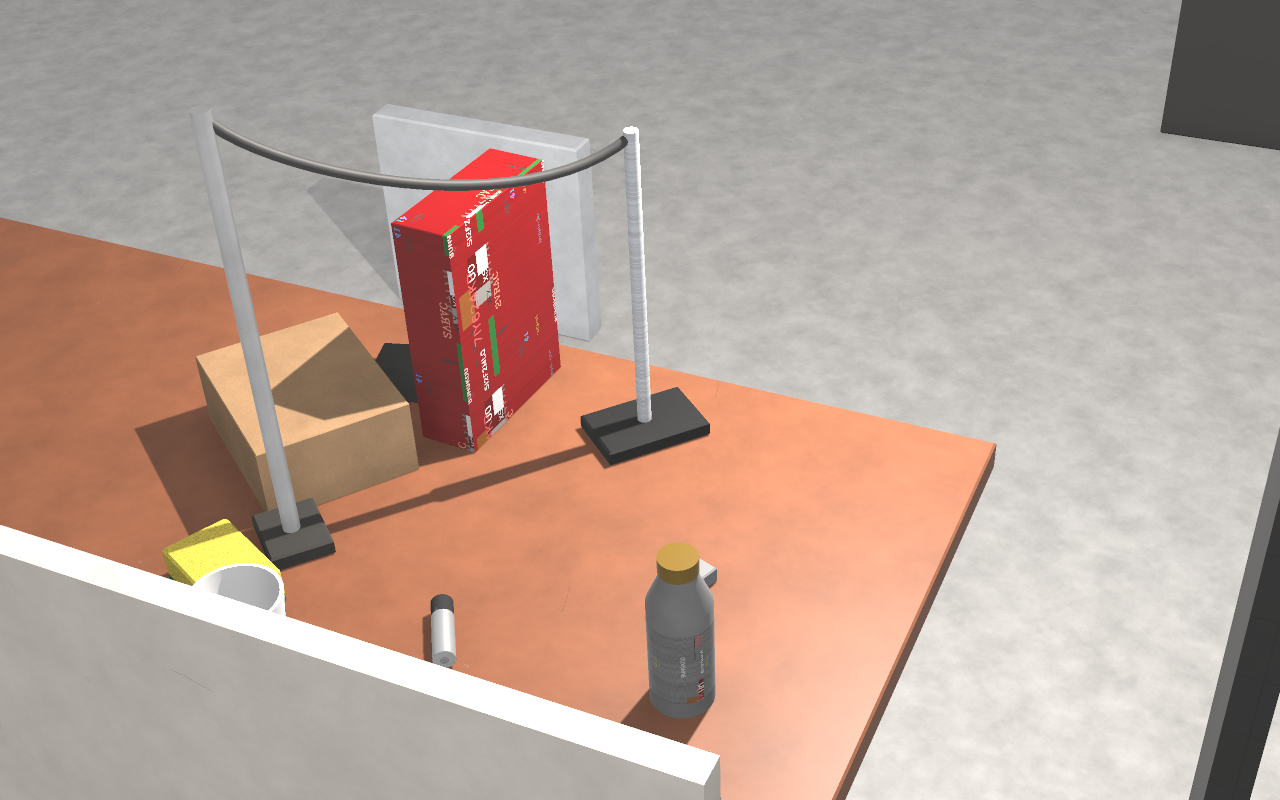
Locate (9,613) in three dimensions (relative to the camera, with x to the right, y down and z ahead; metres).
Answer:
(-0.375, 0.127, 0.935)

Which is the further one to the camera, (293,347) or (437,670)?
(293,347)

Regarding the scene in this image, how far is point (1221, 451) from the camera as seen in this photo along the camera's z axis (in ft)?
8.938

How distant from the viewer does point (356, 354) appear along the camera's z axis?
1.434m

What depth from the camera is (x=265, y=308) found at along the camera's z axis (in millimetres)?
1645

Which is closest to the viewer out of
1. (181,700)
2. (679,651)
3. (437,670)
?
(437,670)

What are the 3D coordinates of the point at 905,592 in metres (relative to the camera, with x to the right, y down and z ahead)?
(0.212, 0.154, 1.254)

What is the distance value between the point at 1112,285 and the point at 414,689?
2633mm

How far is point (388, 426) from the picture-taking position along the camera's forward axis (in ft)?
4.492

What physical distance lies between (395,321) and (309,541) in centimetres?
36.3

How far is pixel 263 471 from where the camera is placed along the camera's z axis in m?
1.327

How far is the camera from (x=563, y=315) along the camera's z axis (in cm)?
307.3

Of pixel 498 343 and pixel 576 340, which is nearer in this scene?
pixel 498 343

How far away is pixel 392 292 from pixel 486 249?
6.406ft

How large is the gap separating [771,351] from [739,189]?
664 millimetres

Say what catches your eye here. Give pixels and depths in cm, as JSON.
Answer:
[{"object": "battery", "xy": [443, 631], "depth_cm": 121.3}, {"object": "bottle", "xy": [680, 634], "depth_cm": 110.5}]

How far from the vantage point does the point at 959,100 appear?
12.811 ft

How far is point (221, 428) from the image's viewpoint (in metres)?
1.440
